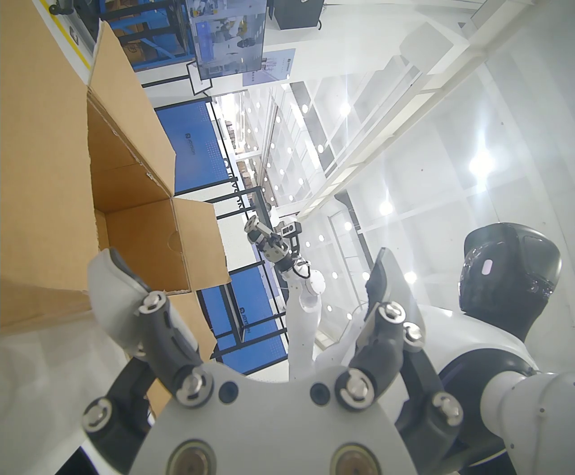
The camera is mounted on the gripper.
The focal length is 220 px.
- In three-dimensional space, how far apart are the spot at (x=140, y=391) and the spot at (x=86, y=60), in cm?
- 290.8 cm.
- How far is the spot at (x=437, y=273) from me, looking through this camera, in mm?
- 5139 mm.
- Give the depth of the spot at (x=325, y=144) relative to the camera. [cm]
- 545.6 cm.
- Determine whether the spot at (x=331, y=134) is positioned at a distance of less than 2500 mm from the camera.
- No.
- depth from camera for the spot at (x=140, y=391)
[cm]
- 7.6 cm.
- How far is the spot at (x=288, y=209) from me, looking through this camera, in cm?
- 641.0 cm.
